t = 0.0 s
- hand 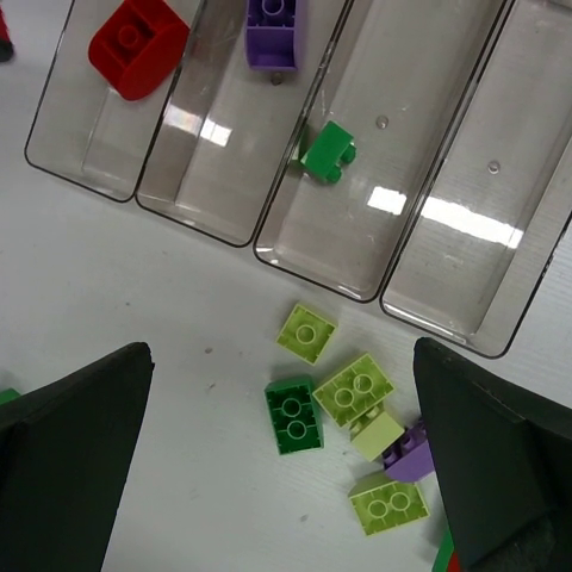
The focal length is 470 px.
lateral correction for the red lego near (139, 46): Left.
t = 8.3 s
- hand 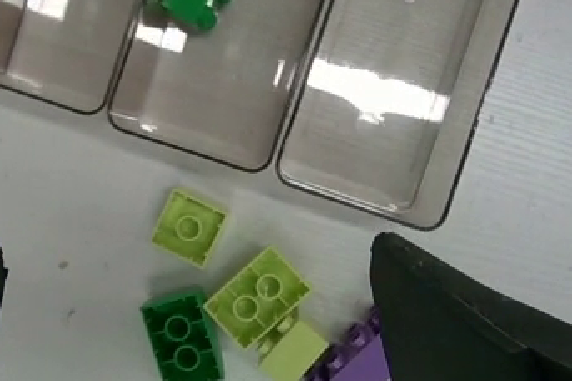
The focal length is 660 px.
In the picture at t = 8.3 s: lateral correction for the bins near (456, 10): Right.
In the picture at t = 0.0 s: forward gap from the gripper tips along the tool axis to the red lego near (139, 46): 23 cm.
